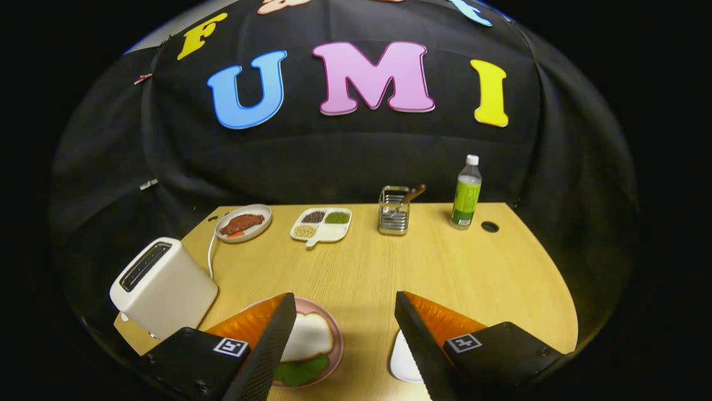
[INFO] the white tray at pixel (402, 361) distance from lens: 19.8 cm
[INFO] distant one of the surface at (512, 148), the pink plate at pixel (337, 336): The surface at (512, 148)
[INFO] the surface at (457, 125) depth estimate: 58.3 cm
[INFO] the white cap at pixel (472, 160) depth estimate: 41.1 cm
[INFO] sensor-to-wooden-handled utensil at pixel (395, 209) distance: 48.5 cm
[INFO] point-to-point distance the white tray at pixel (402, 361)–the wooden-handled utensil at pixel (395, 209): 37.4 cm
